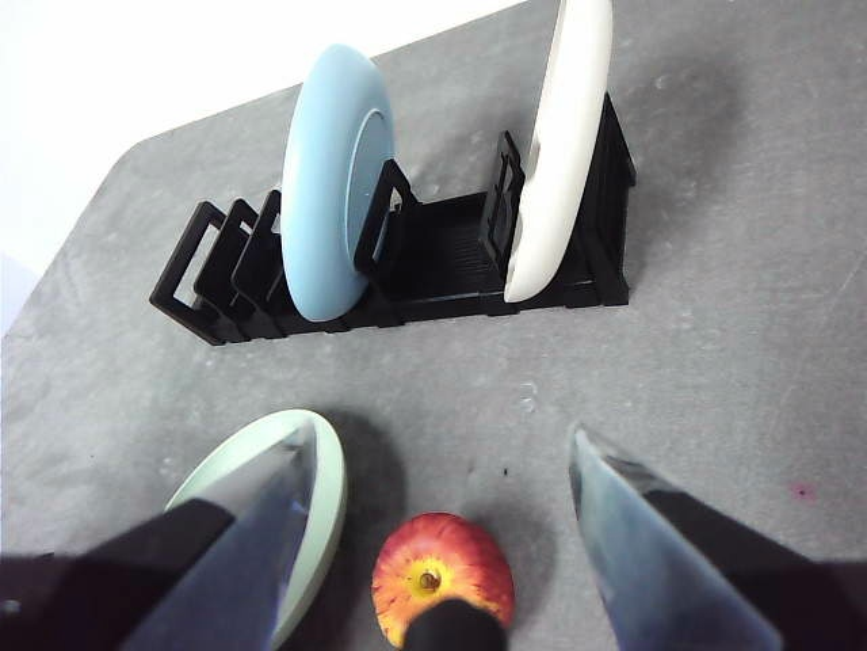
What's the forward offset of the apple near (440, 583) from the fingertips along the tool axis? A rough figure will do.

12 cm

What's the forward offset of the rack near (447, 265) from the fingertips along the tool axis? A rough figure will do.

36 cm

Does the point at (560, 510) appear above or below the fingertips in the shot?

below

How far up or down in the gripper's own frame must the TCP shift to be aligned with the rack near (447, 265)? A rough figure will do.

6 cm down

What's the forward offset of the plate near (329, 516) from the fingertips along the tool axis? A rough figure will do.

22 cm

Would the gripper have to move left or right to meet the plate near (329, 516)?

left

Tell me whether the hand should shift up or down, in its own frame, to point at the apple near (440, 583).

down

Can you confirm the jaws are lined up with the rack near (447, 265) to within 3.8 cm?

no

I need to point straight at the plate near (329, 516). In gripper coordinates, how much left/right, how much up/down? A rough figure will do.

8 cm left / 19 cm down

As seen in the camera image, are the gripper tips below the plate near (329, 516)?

no

